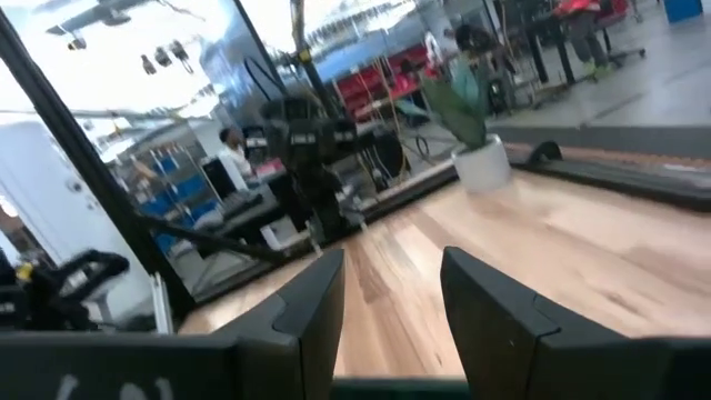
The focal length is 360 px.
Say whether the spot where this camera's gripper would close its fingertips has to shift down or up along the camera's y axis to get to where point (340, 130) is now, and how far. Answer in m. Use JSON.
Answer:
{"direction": "up", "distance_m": 0.143}

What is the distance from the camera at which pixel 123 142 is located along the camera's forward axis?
149.05 inches

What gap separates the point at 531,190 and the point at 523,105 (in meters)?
4.412

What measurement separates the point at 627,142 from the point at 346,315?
3045 millimetres

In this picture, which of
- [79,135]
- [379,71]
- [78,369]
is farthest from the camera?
[379,71]

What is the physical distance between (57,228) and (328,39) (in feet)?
9.905

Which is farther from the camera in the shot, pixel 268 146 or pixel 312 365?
pixel 268 146

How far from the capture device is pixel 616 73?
4.112 m

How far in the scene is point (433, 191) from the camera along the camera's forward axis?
0.790m

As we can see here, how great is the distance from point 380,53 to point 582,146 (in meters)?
2.276

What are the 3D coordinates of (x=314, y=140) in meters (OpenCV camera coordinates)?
(-0.073, -0.103, 0.594)

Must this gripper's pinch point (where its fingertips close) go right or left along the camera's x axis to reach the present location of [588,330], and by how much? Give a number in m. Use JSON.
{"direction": "right", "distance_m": 0.028}

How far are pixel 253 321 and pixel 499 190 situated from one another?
641 mm

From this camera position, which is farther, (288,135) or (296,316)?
(288,135)

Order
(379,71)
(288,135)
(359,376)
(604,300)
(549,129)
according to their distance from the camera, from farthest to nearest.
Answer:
(379,71) → (549,129) → (288,135) → (359,376) → (604,300)

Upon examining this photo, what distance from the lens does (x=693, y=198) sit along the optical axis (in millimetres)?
379

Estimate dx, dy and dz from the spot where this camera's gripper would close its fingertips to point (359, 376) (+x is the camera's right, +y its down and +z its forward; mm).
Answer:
(-11, 161, 268)

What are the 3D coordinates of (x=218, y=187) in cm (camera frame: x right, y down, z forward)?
(-61.8, -7.2, 158.1)

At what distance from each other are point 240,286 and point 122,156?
3.852m

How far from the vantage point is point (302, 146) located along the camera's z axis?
0.595 meters

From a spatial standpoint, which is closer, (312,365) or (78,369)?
(78,369)

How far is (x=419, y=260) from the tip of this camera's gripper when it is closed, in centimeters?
44.6

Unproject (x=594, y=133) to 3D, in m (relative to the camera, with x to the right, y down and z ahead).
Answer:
(2.007, -0.597, 3.077)

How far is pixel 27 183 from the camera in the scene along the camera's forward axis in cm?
225.3

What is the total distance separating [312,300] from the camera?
2.85 inches

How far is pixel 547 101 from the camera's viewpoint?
444.9 centimetres

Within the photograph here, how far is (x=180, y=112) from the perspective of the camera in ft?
12.407
